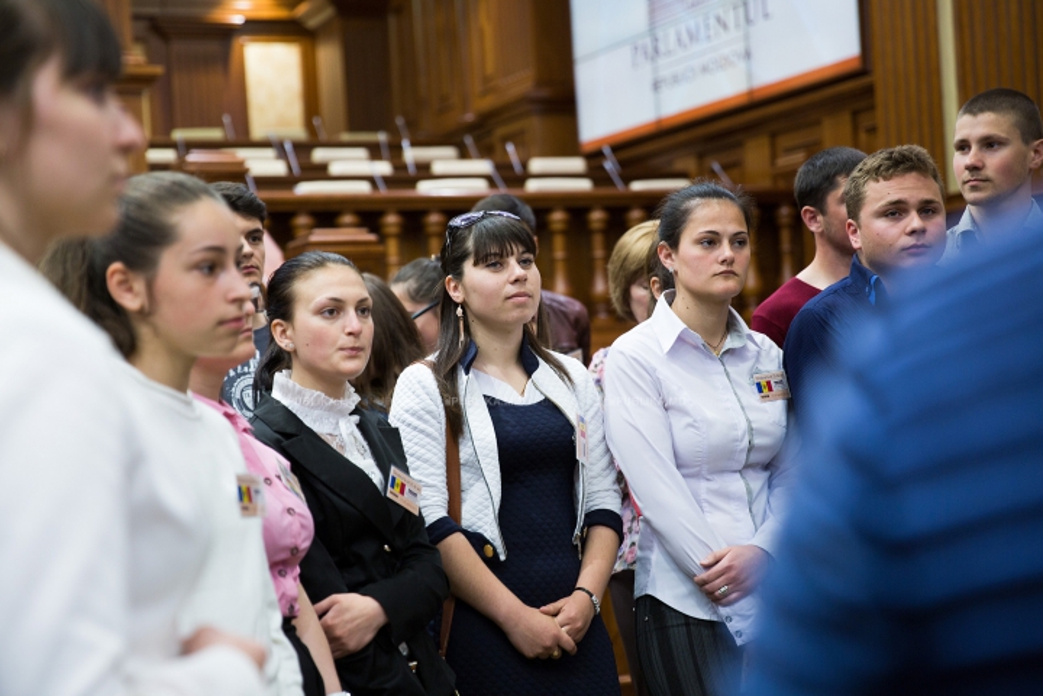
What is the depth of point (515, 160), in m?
10.828
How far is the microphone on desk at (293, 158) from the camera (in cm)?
1096.9
